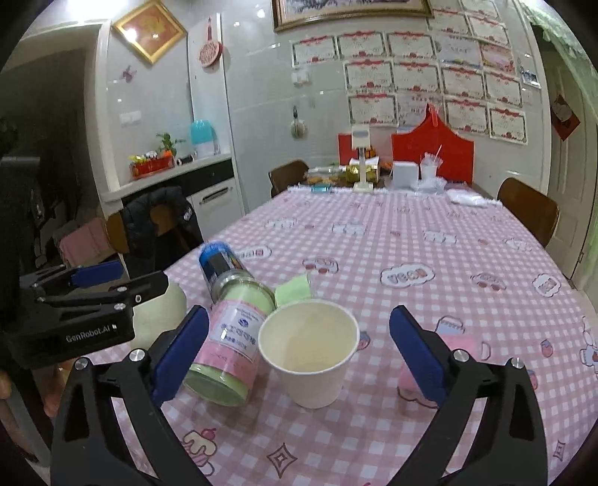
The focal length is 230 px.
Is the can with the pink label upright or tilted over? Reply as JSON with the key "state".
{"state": "tilted over"}
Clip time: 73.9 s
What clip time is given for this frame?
The clip time given is 73.9 s.
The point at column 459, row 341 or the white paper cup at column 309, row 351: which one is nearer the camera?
point at column 459, row 341
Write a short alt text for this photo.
A black gripper with blue pads reaches over a table toward a paper cup and cans, with certificates on the wall behind.
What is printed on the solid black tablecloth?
It's pink and white checked, with cartoon pictures.
